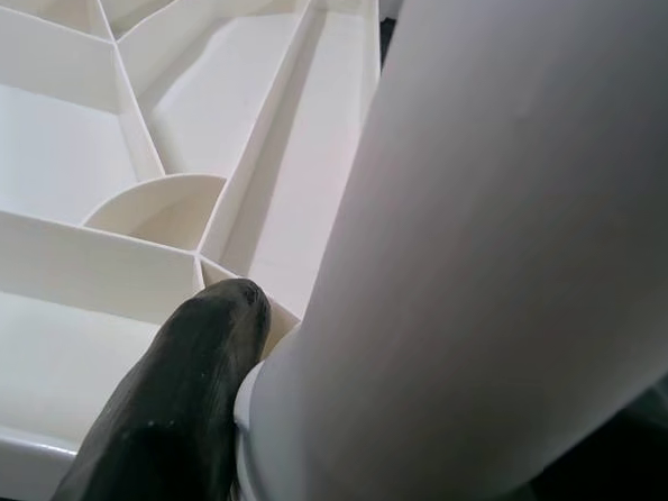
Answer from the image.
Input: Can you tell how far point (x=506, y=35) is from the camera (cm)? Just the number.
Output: 5.3
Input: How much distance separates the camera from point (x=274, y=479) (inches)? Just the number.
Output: 2.4
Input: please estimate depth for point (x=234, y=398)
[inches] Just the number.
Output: 2.8
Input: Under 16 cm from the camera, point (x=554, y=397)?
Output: Yep
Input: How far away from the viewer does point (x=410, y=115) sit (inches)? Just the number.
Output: 2.5
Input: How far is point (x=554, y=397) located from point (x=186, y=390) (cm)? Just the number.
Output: 5.0
